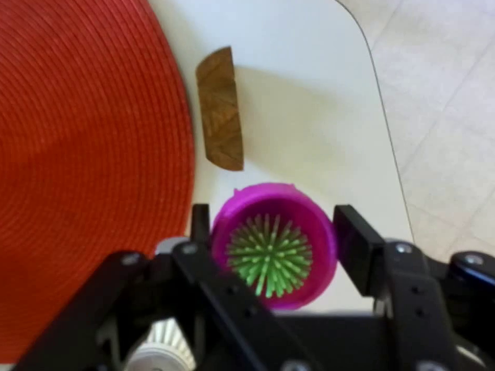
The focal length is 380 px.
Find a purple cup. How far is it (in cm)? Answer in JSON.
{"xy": [276, 199], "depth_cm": 16.6}
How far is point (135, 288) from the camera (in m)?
0.107
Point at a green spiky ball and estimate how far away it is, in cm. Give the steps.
Location: (269, 250)
Edge pixels: (242, 225), (301, 285)
Span in the image = √((301 - 242)² + (285 - 225)²) = 84 px
Physical span ≈ 3.8 cm
Depth = focal length × physical span / span in the image = 380 × 3.8 / 84 = 17.2 cm
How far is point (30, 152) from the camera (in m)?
0.279
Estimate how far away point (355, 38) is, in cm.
24.2
